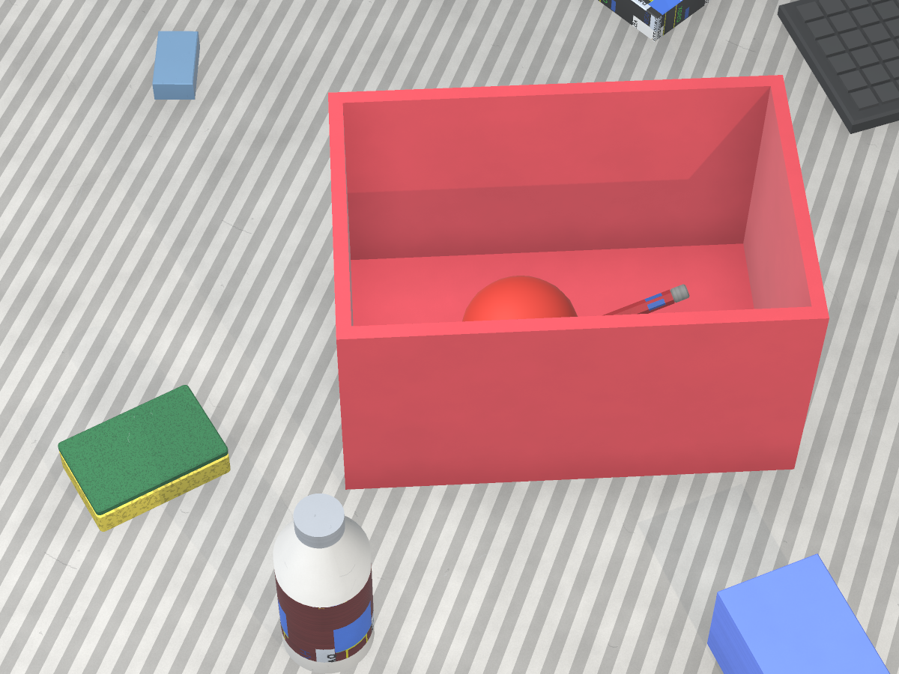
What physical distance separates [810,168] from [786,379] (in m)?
0.290

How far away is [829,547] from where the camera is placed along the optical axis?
1493 mm

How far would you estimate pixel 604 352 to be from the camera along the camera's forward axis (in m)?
1.407

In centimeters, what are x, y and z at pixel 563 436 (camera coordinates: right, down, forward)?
(7.4, 6.4, 148.0)

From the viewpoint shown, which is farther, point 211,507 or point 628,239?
point 628,239

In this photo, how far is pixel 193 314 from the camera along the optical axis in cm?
160.2

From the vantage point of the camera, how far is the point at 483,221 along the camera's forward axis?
5.250 feet

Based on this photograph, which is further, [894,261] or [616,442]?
[894,261]

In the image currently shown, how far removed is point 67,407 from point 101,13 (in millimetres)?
370

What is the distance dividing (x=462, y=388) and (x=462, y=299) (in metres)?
0.187

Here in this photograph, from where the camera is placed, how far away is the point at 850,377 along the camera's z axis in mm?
1573

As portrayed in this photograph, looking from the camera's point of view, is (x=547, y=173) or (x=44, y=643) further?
(x=547, y=173)

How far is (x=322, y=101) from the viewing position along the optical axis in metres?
1.720

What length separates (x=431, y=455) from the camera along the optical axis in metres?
1.490

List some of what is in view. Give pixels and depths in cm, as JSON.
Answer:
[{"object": "block", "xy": [176, 65], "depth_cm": 171.6}, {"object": "sponge", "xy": [144, 457], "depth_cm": 149.9}]

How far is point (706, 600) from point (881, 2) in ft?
1.789

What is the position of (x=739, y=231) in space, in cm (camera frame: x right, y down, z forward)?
(20.6, -7.5, 162.6)

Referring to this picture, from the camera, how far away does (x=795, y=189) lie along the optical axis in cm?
145.1
